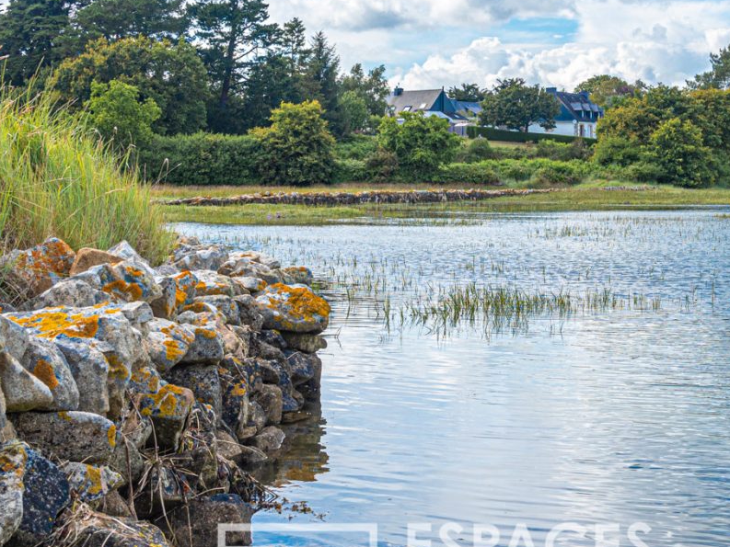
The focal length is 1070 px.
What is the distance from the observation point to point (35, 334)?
709 centimetres

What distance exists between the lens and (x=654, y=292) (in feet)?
71.5

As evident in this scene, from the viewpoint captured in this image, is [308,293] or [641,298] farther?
[641,298]

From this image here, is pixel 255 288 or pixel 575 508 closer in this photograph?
pixel 575 508

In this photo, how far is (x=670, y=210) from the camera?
2362 inches

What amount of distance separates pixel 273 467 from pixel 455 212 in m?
46.1

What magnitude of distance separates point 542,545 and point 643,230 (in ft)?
114

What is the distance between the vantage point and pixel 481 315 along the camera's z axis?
61.0 feet

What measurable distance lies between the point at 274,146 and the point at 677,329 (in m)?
64.0

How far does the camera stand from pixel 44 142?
500 inches

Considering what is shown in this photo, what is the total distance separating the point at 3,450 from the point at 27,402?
60cm

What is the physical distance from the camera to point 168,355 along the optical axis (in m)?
8.74

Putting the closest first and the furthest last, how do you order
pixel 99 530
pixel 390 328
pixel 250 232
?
pixel 99 530 → pixel 390 328 → pixel 250 232

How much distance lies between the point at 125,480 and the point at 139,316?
5.63 feet

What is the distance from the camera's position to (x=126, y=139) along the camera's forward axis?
6981cm

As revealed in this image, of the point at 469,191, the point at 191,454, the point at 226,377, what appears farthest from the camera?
the point at 469,191

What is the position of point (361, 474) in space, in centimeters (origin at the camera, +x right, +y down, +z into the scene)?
(-2, 174, 952)

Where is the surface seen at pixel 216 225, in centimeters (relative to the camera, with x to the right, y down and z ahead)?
(-562, -188, 4156)

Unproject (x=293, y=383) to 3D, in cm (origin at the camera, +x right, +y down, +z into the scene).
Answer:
(-80, 125, 1251)

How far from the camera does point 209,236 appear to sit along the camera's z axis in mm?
34705

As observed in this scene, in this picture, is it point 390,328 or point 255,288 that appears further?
point 390,328

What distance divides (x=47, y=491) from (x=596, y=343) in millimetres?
11275

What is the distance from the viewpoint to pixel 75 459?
6.77m
